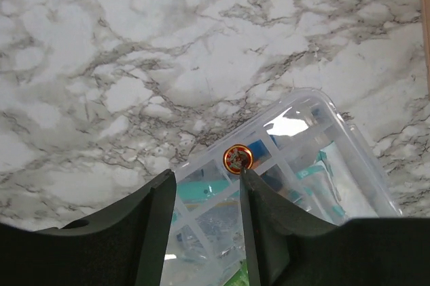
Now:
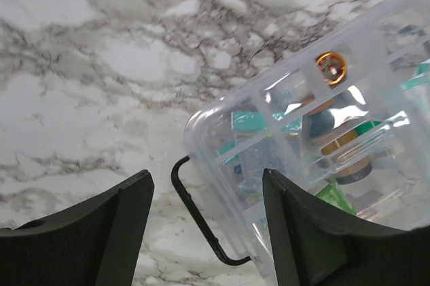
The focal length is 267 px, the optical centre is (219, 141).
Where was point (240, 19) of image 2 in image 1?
[169, 124]
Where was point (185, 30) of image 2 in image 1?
[121, 147]
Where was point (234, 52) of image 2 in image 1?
[171, 155]
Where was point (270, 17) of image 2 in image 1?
[195, 115]
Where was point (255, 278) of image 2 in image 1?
out of view
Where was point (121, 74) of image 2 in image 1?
[72, 202]
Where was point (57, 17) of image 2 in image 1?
[0, 166]
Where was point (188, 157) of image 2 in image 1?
hidden
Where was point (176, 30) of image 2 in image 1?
[113, 149]
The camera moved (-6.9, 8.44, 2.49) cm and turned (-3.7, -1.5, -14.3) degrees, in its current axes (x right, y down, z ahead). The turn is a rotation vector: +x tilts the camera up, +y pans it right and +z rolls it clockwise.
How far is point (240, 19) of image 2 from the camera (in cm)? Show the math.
Match in image 1: (169, 124)
Lens distortion: small
Without the rotation = (169, 124) rotated by (3.7, 1.5, 14.3) degrees = (184, 96)
Parallax in y = 96 - 19 = 77 px
Pixels from centre = 96 - 141 = -45 px
Depth = (focal length * move down - pixels from centre * move ahead) / parallax = (267 * 8.44 - (-45) * 2.49) / 77 = (2253.48 - (-112.05)) / 77 = 2365.53 / 77 = 30.7 cm
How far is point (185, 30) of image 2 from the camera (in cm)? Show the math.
Match in image 1: (121, 147)
Lens distortion: small
Without the rotation = (121, 147) rotated by (3.7, 1.5, 14.3) degrees = (132, 107)
Parallax in y = 107 - 30 = 77 px
Pixels from centre = 107 - 141 = -34 px
Depth = (focal length * move down - pixels from centre * move ahead) / parallax = (267 * 8.44 - (-34) * 2.49) / 77 = (2253.48 - (-84.66)) / 77 = 2338.14 / 77 = 30.4 cm
